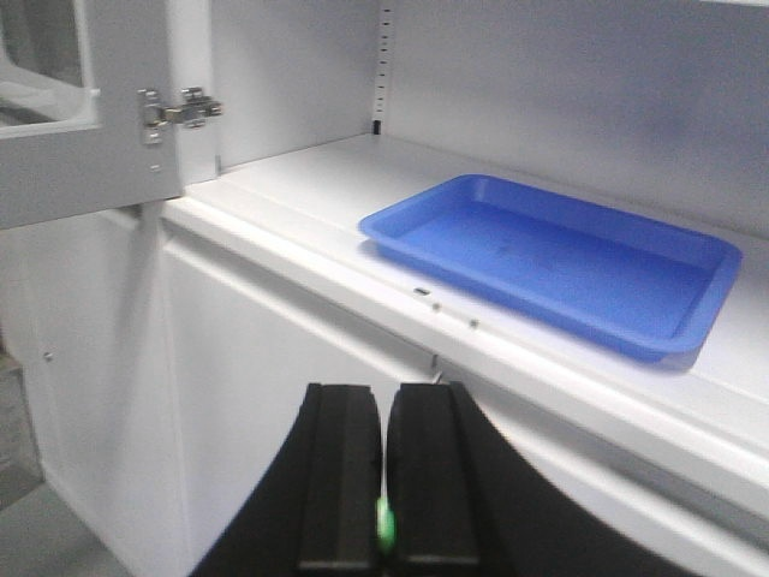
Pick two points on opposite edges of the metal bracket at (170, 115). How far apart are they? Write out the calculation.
Real size ≈ 9.6 cm
Edges: (139, 117), (221, 113)
Size in the image = sqrt((221 - 139)^2 + (117 - 113)^2) = 82 px
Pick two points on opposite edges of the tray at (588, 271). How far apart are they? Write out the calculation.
Real size ≈ 32.3 cm
Edges: (385, 208), (717, 311)
Size in the image = sqrt((717 - 385)^2 + (311 - 208)^2) = 348 px
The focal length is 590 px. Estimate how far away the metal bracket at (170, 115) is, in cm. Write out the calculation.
Distance = focal length * real size / size in the image = 590 * 9.6 / 82 = 69.1 cm
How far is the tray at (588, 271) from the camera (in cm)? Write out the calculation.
Distance = focal length * real size / size in the image = 590 * 32.3 / 348 = 54.8 cm
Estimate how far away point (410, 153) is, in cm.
94.4
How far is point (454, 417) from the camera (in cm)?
10.5
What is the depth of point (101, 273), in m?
0.883
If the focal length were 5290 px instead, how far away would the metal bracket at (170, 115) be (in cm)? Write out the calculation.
Distance = focal length * real size / size in the image = 5290 * 9.6 / 82 = 619.3 cm
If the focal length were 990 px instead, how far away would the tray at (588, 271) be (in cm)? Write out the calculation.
Distance = focal length * real size / size in the image = 990 * 32.3 / 348 = 91.9 cm
